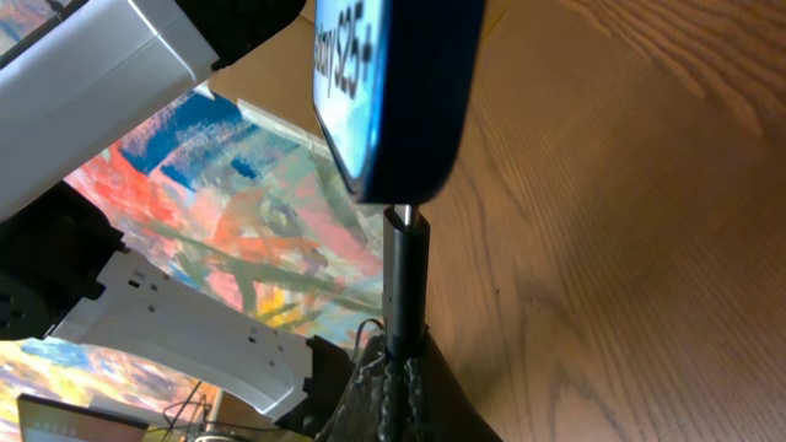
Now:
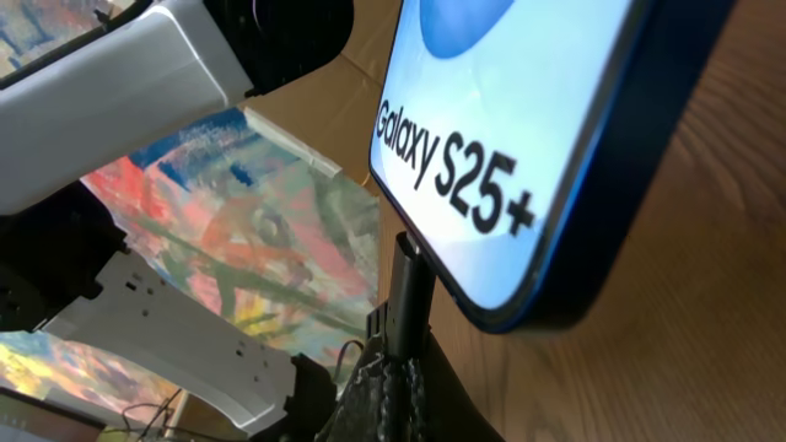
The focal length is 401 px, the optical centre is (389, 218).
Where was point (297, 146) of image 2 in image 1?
[295, 133]
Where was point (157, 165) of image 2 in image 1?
[160, 168]
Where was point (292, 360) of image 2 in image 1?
[307, 342]
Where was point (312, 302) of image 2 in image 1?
[331, 288]
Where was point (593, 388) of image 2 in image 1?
[614, 339]
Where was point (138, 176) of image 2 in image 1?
[143, 182]
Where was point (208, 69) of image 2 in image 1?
[165, 45]
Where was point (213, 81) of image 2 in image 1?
[176, 56]
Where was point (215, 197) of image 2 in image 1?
[221, 193]
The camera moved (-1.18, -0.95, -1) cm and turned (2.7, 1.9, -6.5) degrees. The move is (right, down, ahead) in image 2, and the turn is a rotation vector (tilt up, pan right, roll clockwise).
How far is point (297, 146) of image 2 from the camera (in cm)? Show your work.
Match in image 1: (295, 133)
Lens distortion: small
With the camera's turn undone = (295, 133) rotated by (-2.7, -1.9, 6.5) degrees = (291, 141)
Disparity in x = 291 − 297 = -6 px, too small to triangulate
Depth ≈ 85.5 cm
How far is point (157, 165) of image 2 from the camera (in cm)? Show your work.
Match in image 1: (160, 168)
Lens distortion: small
With the camera's turn undone = (160, 168) rotated by (-2.7, -1.9, 6.5) degrees = (150, 160)
Disparity in x = 150 − 157 = -7 px, too small to triangulate
Depth ≈ 88.9 cm
